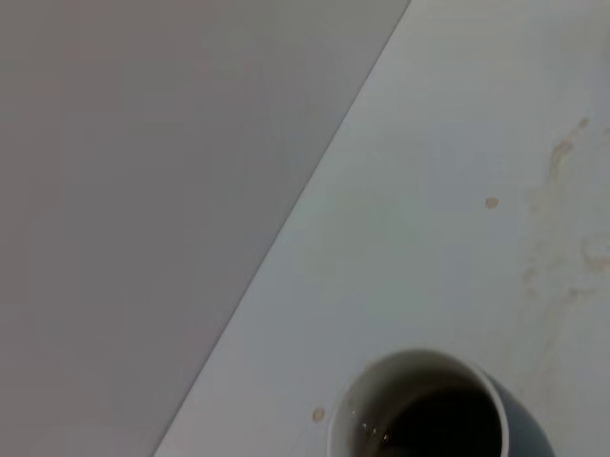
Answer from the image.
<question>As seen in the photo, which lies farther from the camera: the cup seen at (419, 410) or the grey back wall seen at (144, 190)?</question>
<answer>The grey back wall.</answer>
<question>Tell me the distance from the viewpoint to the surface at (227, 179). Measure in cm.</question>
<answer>Approximately 43.8 cm.</answer>
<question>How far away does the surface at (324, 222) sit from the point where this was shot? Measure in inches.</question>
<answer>Approximately 18.3 in.</answer>
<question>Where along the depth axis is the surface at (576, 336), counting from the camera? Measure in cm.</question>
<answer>Approximately 31.3 cm.</answer>
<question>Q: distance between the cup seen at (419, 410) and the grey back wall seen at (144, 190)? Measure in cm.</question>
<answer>Approximately 21.9 cm.</answer>
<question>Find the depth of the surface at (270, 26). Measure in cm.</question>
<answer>Approximately 44.7 cm.</answer>
